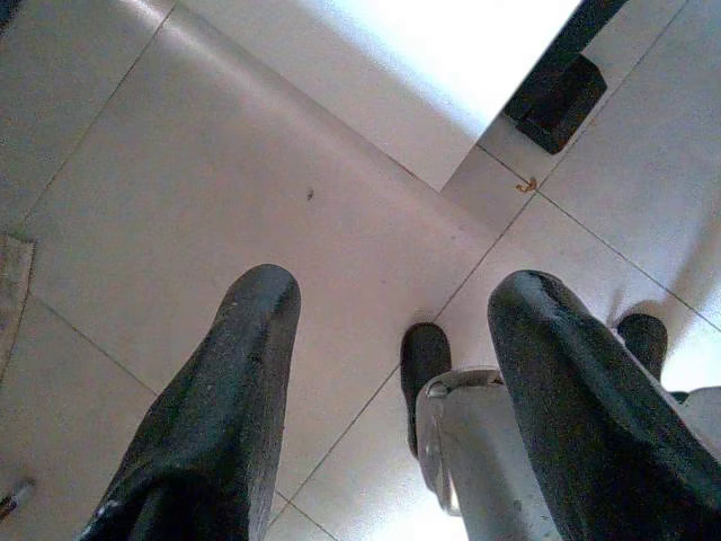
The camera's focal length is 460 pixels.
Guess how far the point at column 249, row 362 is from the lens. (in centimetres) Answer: 6.7 centimetres
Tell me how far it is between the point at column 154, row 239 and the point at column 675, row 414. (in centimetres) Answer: 69.5 centimetres
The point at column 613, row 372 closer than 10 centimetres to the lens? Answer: yes
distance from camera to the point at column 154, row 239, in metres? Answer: 0.662 metres
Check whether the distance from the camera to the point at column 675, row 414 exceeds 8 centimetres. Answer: no
